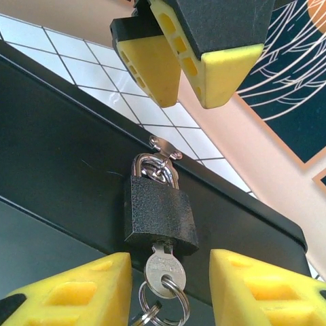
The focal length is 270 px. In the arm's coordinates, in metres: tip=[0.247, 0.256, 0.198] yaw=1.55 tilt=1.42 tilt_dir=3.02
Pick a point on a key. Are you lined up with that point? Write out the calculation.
Key: at (164, 271)
Going straight down, the gripper lands at: (158, 274)
Error right in the picture ≈ 0.002 m
Error up in the picture ≈ 0.002 m
Picture right, in the arm's axes = (cos(yaw), sin(yaw)) = (cos(1.55), sin(1.55)) = (0.021, 1.000)
Picture up, in the arm's axes = (-sin(yaw), cos(yaw)) = (-1.000, 0.021)
Move = error right × picture right + error up × picture up = 0.002 × (0.021, 1.000) + 0.002 × (-1.000, 0.021) = (-0.002, 0.002) m
New position = tip + move = (0.247, 0.256) + (-0.002, 0.002) = (0.245, 0.258) m
Length of the move = √((-0.002)² + 0.002²) = 0.003 m
Lined up (within 0.02 m)? 0.003 < 0.02, so yes
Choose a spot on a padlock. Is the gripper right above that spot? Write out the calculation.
Padlock: at (159, 214)
Going straight down, the gripper lands at: (158, 274)
Error right in the picture ≈ -0.003 m
Error up in the picture ≈ 0.023 m
Picture right, in the arm's axes = (cos(yaw), sin(yaw)) = (cos(1.55), sin(1.55)) = (0.021, 1.000)
Picture up, in the arm's axes = (-sin(yaw), cos(yaw)) = (-1.000, 0.021)
Move = error right × picture right + error up × picture up = -0.003 × (0.021, 1.000) + 0.023 × (-1.000, 0.021) = (-0.023, -0.003) m
New position = tip + move = (0.247, 0.256) + (-0.023, -0.003) = (0.224, 0.253) m
Length of the move = √((-0.023)² + (-0.003)²) = 0.023 m
Lined up (within 0.02 m)? 0.023 ≥ 0.02, so no
